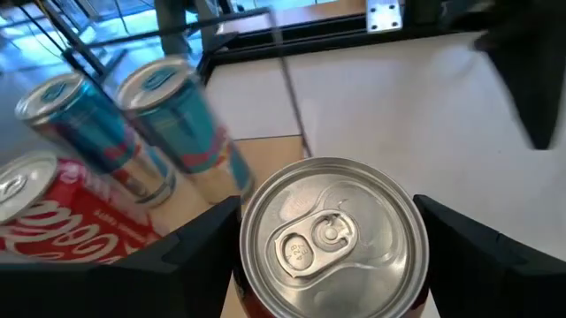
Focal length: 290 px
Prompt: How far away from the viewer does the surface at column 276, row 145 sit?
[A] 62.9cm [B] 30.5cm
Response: B

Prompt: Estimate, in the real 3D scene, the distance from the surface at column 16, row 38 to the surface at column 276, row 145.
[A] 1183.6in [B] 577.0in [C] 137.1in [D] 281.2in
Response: C

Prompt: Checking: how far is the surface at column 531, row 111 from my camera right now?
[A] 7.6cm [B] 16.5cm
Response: B

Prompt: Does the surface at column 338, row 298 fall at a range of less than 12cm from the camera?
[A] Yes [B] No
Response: A

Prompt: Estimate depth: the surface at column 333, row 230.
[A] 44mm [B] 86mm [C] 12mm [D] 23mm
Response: B

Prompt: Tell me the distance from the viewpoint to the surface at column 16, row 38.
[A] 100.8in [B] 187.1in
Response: A

